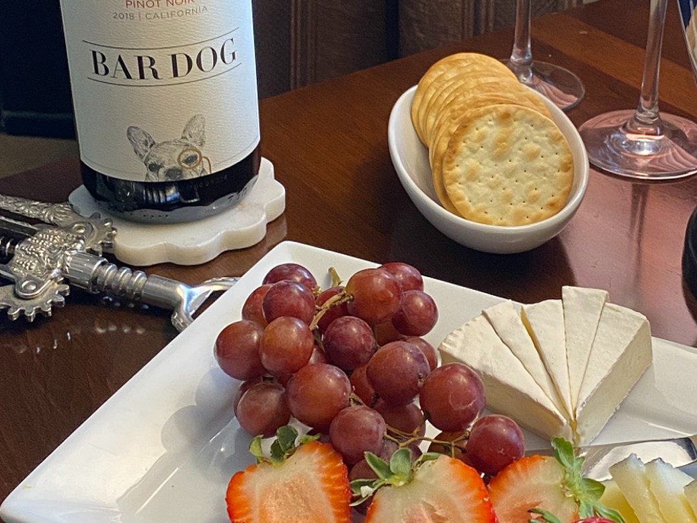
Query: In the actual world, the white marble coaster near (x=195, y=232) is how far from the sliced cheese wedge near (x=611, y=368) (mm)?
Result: 187 millimetres
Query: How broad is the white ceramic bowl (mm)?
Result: 74 millimetres
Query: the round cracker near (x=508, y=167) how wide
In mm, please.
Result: 52 millimetres
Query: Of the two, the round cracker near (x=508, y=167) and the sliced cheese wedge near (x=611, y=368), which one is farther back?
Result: the round cracker
